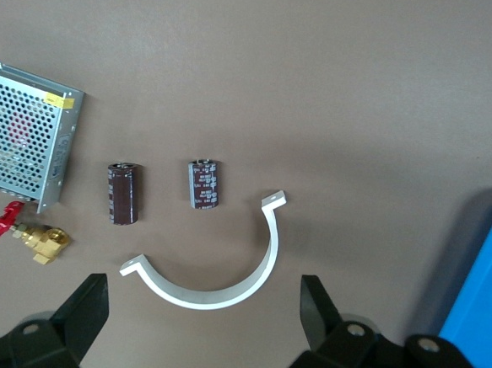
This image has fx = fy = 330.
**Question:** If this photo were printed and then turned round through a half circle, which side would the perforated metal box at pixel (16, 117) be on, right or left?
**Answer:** right

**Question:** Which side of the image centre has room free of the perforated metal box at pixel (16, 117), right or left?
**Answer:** right

